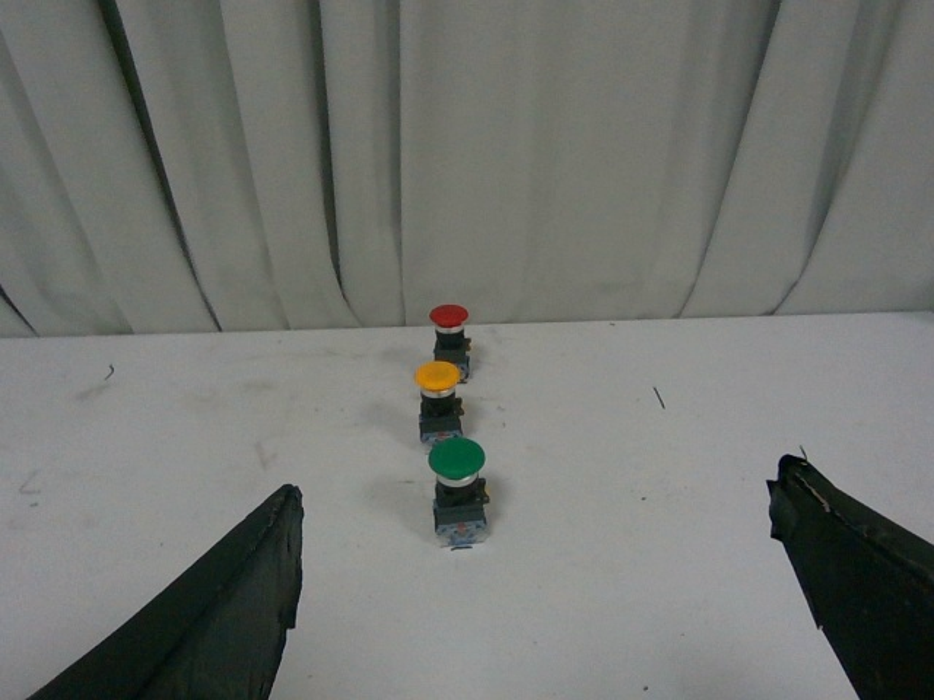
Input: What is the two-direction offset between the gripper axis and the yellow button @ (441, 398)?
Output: Left: 3.1 centimetres, then down: 20.3 centimetres.
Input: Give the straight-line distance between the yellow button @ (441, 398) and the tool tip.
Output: 38.7 centimetres.
